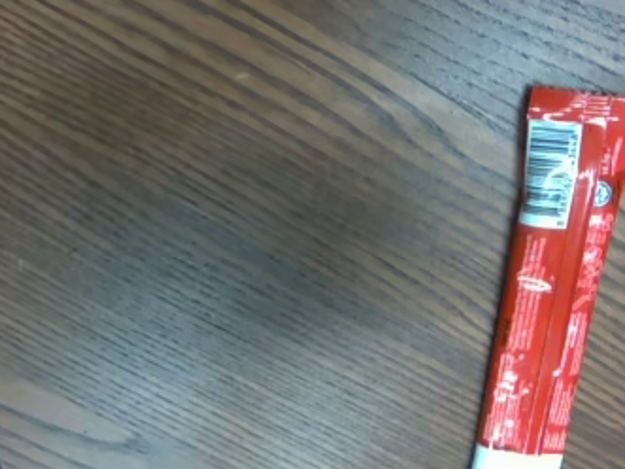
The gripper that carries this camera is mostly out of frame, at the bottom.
In the tool frame, where vertically is the slim red sachet @ [584, 123] compared with the gripper's line of pointing? -> 2.1 centimeters up.
How far past the fingertips, in the pointing direction, is the slim red sachet @ [584, 123]? -> Looks like 11.3 centimeters.
To get my fingers lined up with the slim red sachet @ [584, 123], which way and how far do I move sideways? -> For the slim red sachet @ [584, 123]: 8.4 centimeters right.
